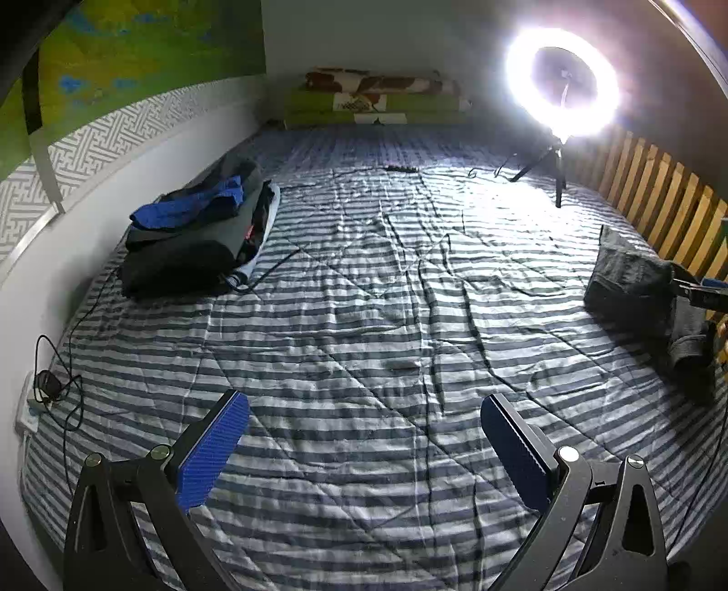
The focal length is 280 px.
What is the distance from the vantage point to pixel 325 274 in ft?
1.400

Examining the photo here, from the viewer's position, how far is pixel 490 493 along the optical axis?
8.32 inches

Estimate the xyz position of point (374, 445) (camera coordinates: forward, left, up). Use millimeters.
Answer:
(255, -8, -142)

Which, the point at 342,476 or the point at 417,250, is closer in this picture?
the point at 342,476

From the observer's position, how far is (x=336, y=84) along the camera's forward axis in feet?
4.304

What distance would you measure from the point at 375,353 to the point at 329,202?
0.417 meters

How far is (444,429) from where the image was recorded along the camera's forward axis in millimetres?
264

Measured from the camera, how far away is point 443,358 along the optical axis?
0.325 metres

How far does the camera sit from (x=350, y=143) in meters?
1.015

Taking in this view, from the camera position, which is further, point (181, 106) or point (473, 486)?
point (181, 106)

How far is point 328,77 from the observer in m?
1.283

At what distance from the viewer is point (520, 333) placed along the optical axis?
0.351 m

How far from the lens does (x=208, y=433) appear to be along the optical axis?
0.078 m

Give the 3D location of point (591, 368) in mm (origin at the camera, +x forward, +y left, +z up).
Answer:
(309, -335, -96)

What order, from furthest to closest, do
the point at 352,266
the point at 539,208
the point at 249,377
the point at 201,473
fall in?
the point at 539,208 → the point at 352,266 → the point at 249,377 → the point at 201,473

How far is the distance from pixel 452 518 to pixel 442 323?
242mm

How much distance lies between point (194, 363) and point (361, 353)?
0.728 ft

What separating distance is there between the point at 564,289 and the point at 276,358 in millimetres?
484

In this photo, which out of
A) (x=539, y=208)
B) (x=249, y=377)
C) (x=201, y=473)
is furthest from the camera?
(x=539, y=208)

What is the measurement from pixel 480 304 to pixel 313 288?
24.8 cm

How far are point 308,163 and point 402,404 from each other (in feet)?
2.775

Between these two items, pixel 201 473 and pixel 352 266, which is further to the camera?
pixel 352 266

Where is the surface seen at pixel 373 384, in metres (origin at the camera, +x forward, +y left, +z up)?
(0.302, -0.008, -0.090)
